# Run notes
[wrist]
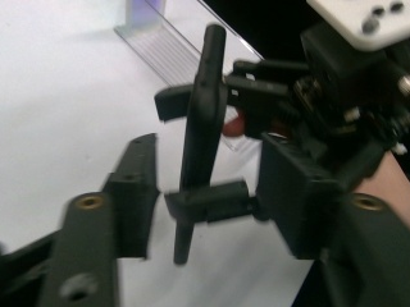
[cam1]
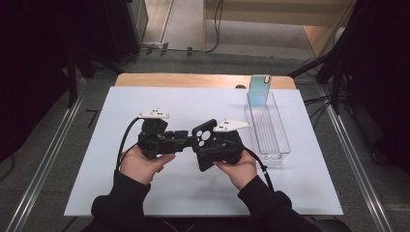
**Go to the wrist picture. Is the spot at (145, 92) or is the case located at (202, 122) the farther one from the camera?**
spot at (145, 92)

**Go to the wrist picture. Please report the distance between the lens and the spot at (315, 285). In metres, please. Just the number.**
0.324

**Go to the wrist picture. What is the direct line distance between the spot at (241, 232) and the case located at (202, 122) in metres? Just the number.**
0.209

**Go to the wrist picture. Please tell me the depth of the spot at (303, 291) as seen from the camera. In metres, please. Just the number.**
0.312

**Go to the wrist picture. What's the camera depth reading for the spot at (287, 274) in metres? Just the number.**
0.312

